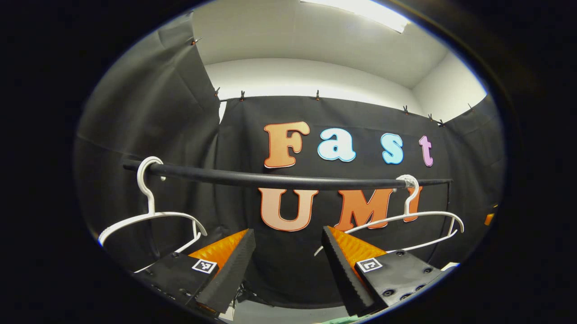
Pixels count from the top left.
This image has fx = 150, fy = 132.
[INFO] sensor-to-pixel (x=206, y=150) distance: 72.4cm
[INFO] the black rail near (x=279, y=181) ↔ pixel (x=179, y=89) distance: 68.9cm
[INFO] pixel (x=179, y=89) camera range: 42.5cm
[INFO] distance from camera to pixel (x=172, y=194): 43.6cm
